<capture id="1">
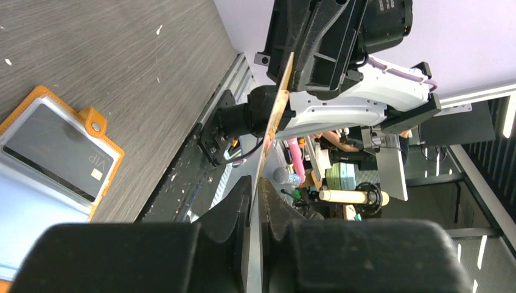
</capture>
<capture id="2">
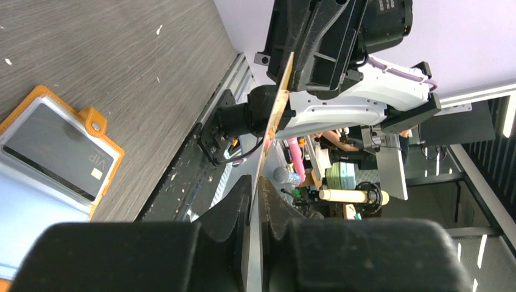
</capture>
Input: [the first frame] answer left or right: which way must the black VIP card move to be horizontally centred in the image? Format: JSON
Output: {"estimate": "right"}
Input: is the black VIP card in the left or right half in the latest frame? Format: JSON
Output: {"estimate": "left"}
